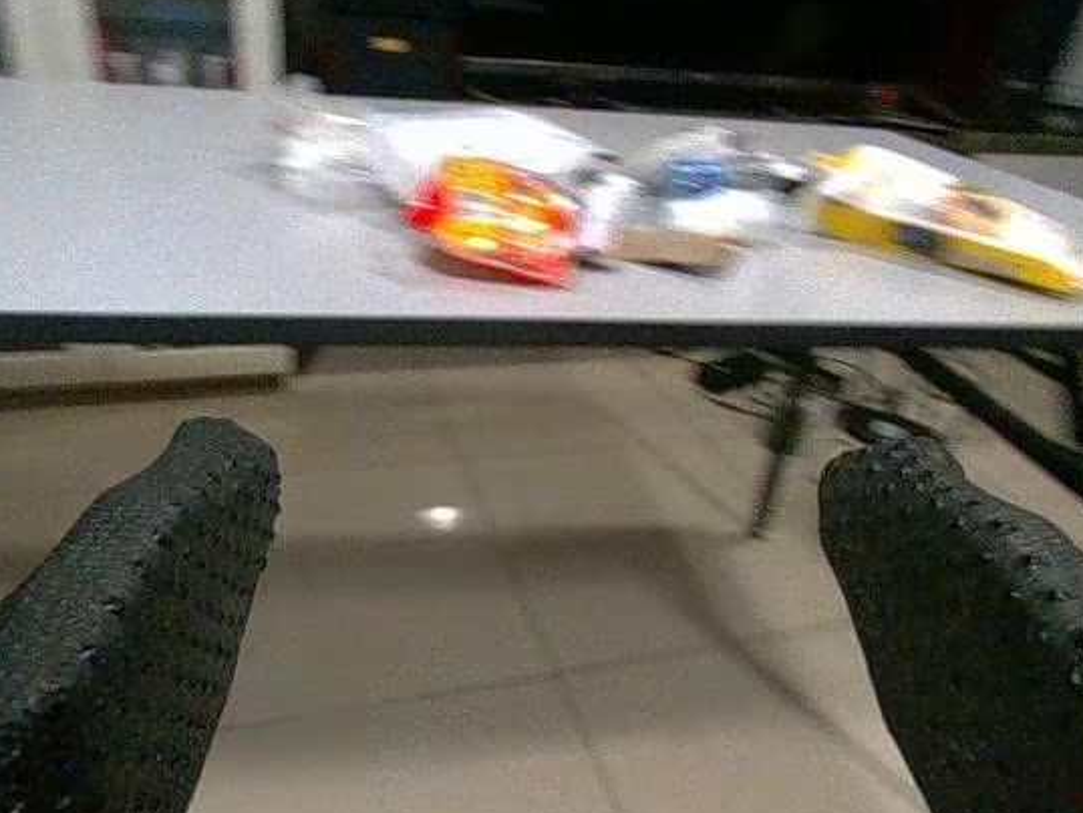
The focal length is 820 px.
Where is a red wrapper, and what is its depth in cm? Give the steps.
Pixel: (496, 218)
Edge pixels: (412, 191), (576, 240)
Size in the image = √((576 − 412)² + (240 − 191)²) = 171 px
Actual size ≈ 10.9 cm
Depth = focal length × actual size ÷ size in the image = 820 × 10.9 ÷ 171 = 52.3 cm
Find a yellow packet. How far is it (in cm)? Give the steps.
Pixel: (947, 222)
Edge pixels: (945, 263), (965, 183)
Size in the image = √((965 − 945)² + (263 − 183)²) = 82 px
Actual size ≈ 6.0 cm
Depth = focal length × actual size ÷ size in the image = 820 × 6.0 ÷ 82 = 60.0 cm
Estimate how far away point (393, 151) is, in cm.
58.5
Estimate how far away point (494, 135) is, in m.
0.63
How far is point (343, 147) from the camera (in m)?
0.62
